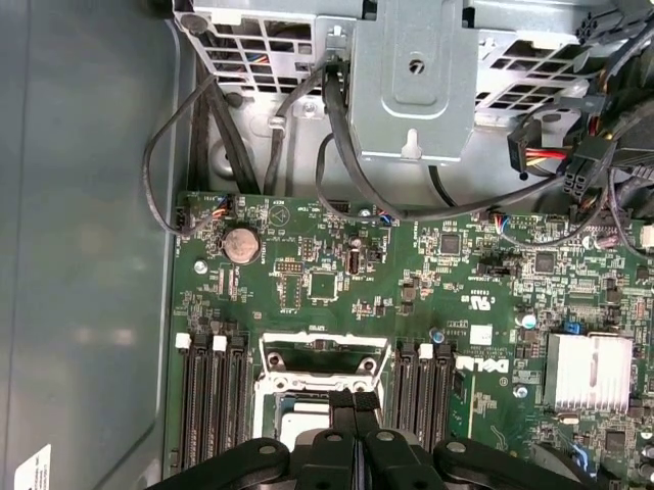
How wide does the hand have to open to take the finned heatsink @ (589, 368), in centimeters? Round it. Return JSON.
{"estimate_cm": 5}

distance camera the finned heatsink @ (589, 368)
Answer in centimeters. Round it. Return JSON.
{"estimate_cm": 23}

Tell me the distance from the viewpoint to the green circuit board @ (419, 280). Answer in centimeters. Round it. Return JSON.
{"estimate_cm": 24}

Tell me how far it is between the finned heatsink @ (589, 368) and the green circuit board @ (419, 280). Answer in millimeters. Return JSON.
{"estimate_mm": 109}

